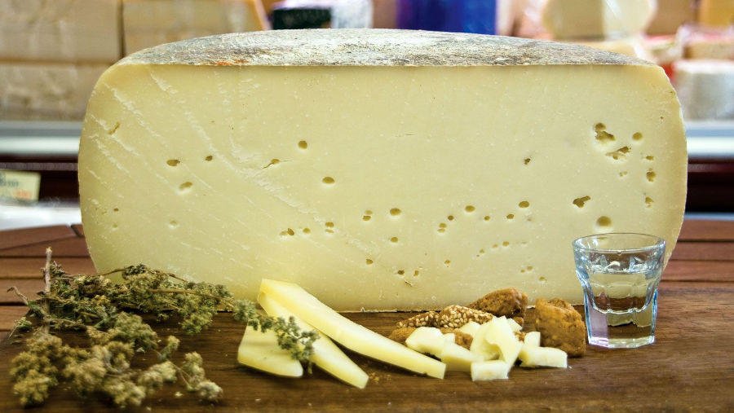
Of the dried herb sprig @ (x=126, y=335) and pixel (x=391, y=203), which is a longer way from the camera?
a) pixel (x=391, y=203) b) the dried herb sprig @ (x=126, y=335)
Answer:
a
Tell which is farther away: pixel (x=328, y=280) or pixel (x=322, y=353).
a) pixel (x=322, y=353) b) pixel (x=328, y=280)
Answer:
b
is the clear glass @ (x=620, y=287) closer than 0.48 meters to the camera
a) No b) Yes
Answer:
a
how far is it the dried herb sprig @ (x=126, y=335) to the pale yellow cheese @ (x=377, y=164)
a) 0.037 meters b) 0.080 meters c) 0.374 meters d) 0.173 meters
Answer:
d
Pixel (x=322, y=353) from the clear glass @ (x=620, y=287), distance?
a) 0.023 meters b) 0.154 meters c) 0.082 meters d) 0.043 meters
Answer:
b
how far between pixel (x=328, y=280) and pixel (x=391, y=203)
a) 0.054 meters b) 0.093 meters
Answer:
a
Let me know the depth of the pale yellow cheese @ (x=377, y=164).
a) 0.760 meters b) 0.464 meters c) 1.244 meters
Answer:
a
